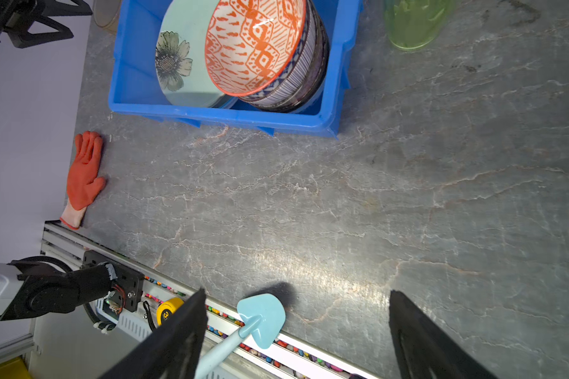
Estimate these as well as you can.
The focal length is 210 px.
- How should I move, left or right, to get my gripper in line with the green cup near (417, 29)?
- right
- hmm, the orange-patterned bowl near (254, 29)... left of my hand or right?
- left
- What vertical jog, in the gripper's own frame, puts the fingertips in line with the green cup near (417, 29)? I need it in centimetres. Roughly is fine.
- 12 cm up
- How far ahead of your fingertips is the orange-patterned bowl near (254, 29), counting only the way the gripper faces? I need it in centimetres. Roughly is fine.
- 23 cm
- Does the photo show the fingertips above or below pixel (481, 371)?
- above
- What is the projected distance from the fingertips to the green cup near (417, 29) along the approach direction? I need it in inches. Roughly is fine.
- 9 in
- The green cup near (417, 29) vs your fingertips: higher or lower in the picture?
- higher
